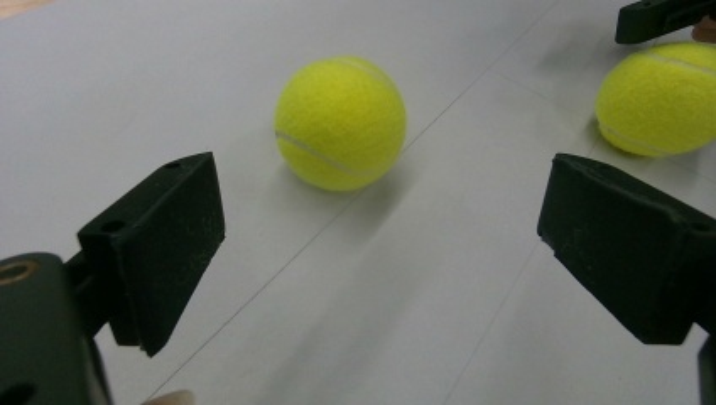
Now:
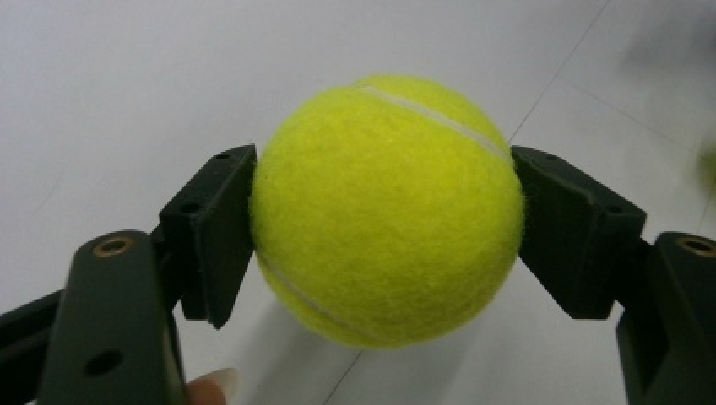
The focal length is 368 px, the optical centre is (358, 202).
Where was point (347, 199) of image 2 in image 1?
[318, 80]
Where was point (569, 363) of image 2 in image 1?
[479, 235]
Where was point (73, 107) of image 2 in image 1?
[144, 75]
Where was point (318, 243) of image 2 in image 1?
[301, 107]
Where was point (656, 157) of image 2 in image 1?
[557, 120]
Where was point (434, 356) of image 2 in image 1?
[383, 225]
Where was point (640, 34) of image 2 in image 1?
[555, 46]
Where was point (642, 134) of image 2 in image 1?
[549, 106]
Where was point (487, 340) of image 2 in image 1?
[421, 218]
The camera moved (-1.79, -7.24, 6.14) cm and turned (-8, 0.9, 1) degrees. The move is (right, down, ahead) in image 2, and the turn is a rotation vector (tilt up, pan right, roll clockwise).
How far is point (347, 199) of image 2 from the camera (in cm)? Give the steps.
Same point in image 1: (318, 80)
Lens distortion: small
With the camera's turn undone = (318, 80) rotated by (8, -0.9, -1) degrees = (307, 20)
Shift in y = 20 - 199 = -179 px
Pixels from centre = 20 - 202 = -182 px
Depth = (focal length * move down - pixels from centre * move ahead) / shift = (368 * (-7.24) - (-182) * 6.14) / (-179) = (-2664.32 - (-1117.48)) / (-179) = -1546.84 / (-179) = 8.6 cm
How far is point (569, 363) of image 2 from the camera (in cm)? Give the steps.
Same point in image 1: (479, 235)
Lens distortion: small
With the camera's turn undone = (479, 235) rotated by (8, -0.9, -1) degrees = (472, 181)
Shift in y = 181 - 363 = -182 px
Pixels from centre = 181 - 202 = -21 px
Depth = (focal length * move down - pixels from centre * move ahead) / shift = (368 * (-7.24) - (-21) * 6.14) / (-182) = (-2664.32 - (-128.94)) / (-182) = -2535.38 / (-182) = 13.9 cm
